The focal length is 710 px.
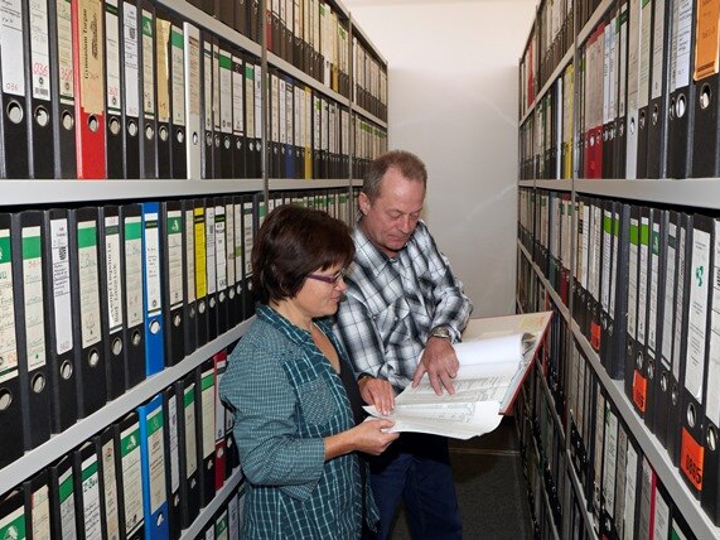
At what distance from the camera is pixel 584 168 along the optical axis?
1.78m

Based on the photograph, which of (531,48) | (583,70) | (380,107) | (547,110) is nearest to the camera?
(583,70)

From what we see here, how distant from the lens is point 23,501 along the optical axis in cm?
97

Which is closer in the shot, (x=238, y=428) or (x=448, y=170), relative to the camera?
(x=238, y=428)

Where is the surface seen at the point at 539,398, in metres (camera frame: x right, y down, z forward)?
(0.75, 0.53, 2.98)

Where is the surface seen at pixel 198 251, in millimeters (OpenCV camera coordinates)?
(-354, -40, 1567)

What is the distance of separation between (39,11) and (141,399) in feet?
2.21

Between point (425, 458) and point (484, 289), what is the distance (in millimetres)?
2562

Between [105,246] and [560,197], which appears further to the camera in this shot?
[560,197]

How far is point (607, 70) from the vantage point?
4.78 ft

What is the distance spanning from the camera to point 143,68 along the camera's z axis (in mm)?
1267

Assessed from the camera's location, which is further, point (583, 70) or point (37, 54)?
point (583, 70)

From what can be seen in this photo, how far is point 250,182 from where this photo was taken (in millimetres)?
1895

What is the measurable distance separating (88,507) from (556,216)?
1740mm

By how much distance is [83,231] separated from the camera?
3.63 ft

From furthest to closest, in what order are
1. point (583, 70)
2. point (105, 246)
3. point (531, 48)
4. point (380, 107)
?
point (380, 107)
point (531, 48)
point (583, 70)
point (105, 246)

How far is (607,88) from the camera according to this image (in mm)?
1456

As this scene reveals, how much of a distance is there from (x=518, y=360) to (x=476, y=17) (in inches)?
131

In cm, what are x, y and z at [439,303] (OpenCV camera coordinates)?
(25, 10, 224)

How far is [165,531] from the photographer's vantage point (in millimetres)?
1443

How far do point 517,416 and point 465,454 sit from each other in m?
0.44

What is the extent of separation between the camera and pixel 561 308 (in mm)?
2164

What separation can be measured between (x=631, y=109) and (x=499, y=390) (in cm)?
62
